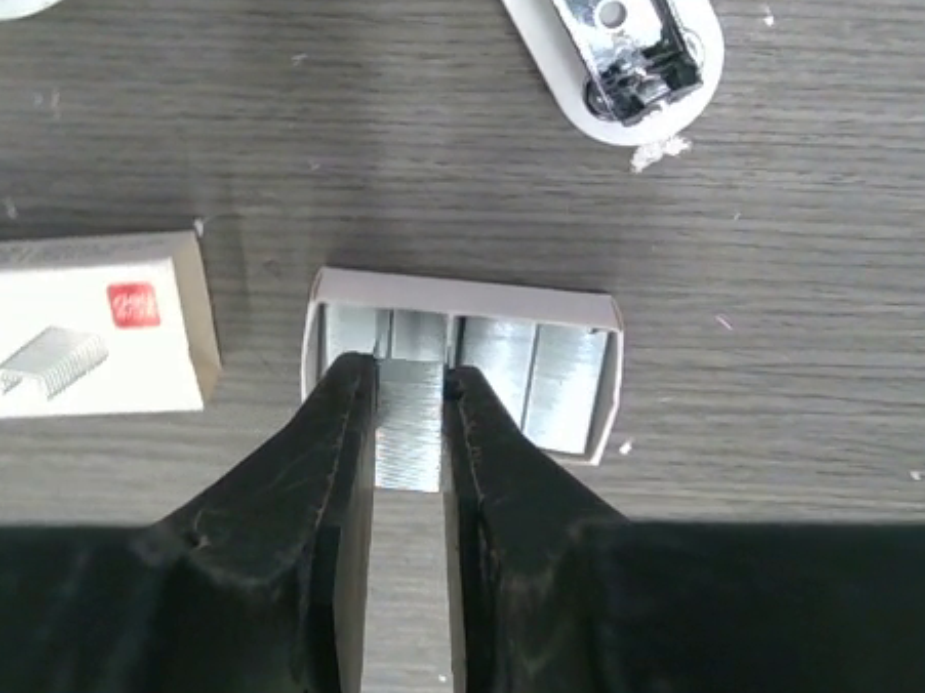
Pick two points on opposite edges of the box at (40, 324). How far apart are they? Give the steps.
Actual span: about 3.2 cm
Edges: (36, 241), (46, 417)
Apparent span = sqrt((46 - 36)^2 + (417 - 241)^2) = 176 px
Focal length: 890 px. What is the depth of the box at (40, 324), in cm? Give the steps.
Distance = focal length * actual span / apparent span = 890 * 3.2 / 176 = 16.2 cm
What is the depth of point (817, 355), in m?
0.171
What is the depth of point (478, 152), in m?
0.155
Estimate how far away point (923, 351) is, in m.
0.170
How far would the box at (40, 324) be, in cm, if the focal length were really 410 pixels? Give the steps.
Distance = focal length * actual span / apparent span = 410 * 3.2 / 176 = 7.5 cm
